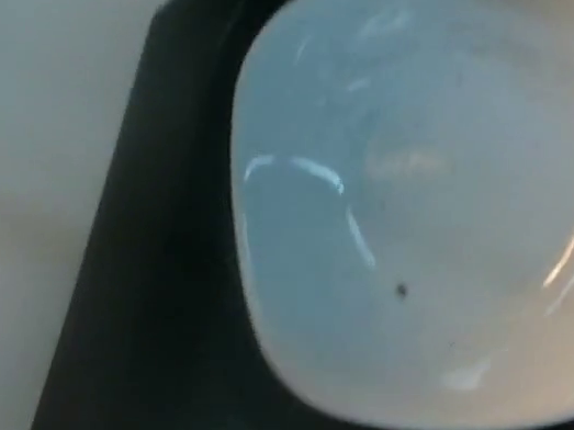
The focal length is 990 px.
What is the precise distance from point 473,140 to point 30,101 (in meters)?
0.164

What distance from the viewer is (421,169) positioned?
0.293 m

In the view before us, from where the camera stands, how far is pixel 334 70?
0.952 feet

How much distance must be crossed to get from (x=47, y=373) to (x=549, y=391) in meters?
0.191

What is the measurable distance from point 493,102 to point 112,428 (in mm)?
165

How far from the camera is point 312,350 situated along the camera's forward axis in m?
0.303

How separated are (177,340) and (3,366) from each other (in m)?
0.081

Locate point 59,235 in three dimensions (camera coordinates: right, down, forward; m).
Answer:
(-0.079, 0.007, 0.363)

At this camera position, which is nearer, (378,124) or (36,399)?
(378,124)

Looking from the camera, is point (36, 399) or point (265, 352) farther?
point (36, 399)

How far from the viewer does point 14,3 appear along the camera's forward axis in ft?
1.181

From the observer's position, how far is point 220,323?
13.17 inches

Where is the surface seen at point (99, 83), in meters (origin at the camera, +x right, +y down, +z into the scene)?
(-0.063, -0.045, 0.348)

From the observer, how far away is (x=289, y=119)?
0.979 feet

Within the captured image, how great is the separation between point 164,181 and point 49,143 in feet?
0.219

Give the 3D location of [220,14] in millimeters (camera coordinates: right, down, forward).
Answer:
(-20, -60, 301)

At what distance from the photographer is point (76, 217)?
35.9cm

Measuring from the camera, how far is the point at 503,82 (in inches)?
10.74

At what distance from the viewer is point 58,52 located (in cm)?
35.4

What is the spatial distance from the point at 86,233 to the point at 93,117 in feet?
0.132

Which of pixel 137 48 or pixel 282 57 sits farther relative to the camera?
pixel 137 48
